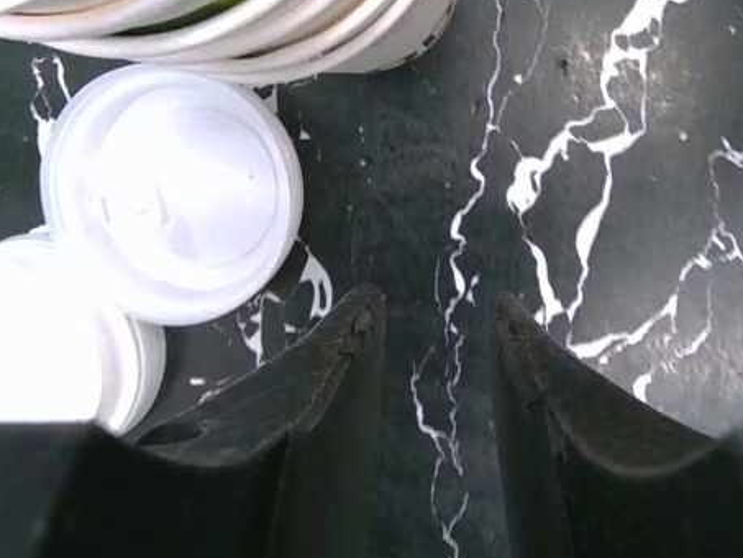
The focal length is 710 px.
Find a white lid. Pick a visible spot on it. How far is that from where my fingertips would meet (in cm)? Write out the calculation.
Where the fingertips would meet: pixel (431, 306), depth ≈ 14.9 cm
White lid: pixel (168, 166), depth ≈ 24.9 cm
Forward = object depth − fingertip depth = 24.9 − 14.9 = 10.0 cm
Right of the fingertips ≈ -9.4 cm
Down from the fingertips ≈ -3.7 cm
Total distance = √(forward² + right² + down²) = √(10.0² + (-9.4)² + (-3.7)²) = 14.2 cm
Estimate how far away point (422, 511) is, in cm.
27.7
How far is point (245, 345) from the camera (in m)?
0.281
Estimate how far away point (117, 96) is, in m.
0.246
